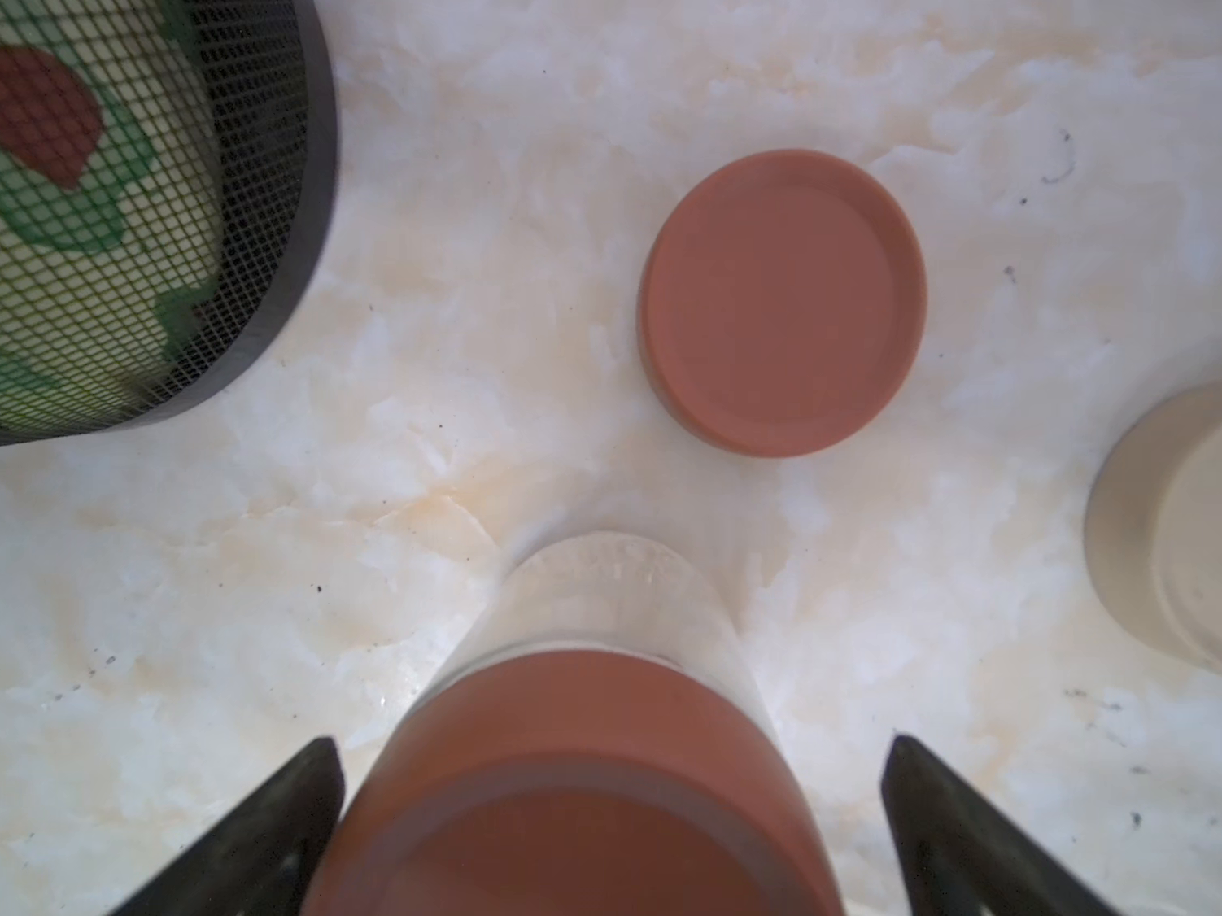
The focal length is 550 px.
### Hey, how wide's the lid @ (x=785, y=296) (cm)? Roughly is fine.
8 cm

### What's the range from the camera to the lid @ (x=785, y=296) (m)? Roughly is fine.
0.15 m

